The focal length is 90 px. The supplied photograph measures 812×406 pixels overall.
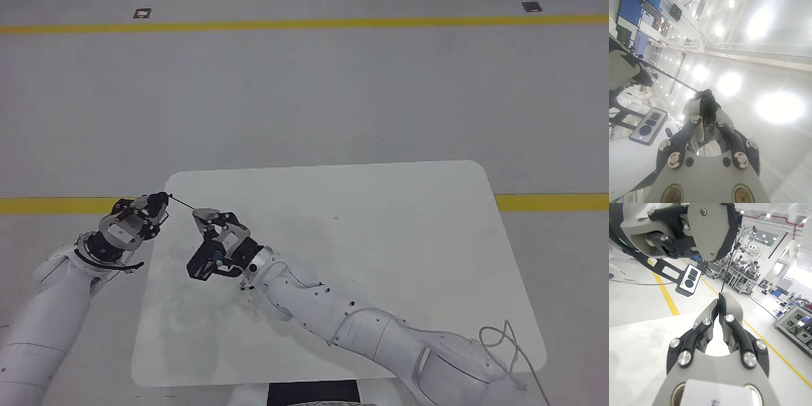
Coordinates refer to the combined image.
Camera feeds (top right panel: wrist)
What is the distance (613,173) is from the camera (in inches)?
11.59

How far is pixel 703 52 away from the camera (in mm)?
5335

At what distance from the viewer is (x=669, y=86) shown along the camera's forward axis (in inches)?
245.08

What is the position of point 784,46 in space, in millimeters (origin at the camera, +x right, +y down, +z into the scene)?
(2570, -1924, 2972)

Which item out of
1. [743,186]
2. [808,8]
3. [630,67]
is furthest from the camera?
[808,8]

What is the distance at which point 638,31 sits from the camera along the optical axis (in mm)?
4504

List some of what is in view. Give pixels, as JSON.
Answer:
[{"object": "strap", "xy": [668, 76]}]

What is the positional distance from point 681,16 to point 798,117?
22.631 feet

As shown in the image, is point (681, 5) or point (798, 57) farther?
point (681, 5)

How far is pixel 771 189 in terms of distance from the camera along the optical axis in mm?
3237

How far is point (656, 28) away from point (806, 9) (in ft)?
21.89

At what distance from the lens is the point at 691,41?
5475mm

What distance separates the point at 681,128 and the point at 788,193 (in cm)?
483.3

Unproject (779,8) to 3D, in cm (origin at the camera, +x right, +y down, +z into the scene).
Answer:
(236.3, -317.6, 291.0)

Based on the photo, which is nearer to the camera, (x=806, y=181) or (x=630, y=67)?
(x=630, y=67)

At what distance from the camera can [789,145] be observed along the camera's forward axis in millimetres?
3081

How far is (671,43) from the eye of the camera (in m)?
5.95

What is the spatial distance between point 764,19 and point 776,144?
476.5 centimetres
